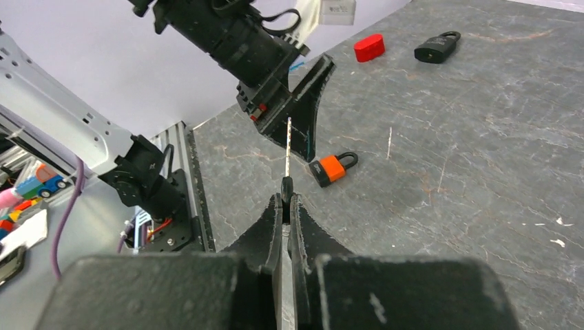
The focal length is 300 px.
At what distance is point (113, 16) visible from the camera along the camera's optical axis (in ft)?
1.964

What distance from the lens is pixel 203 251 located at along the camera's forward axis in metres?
0.453

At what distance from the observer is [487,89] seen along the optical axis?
1.481 feet

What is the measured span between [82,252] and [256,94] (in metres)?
0.514

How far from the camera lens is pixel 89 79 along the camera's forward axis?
647mm

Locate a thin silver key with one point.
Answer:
[288, 147]

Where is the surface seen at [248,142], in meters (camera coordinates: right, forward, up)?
(-0.084, 0.600, 0.048)

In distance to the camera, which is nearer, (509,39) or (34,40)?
(509,39)

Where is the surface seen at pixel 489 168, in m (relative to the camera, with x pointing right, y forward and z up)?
(0.247, 0.367, -0.002)

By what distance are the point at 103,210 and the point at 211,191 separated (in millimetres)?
279

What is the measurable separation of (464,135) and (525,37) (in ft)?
0.803

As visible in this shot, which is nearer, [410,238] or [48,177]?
[410,238]

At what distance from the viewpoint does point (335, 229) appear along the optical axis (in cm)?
39.2

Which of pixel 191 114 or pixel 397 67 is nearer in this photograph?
pixel 397 67

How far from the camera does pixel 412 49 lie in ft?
1.963

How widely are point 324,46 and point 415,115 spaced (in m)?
0.417

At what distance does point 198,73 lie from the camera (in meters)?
0.727

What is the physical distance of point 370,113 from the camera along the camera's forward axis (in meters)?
0.517
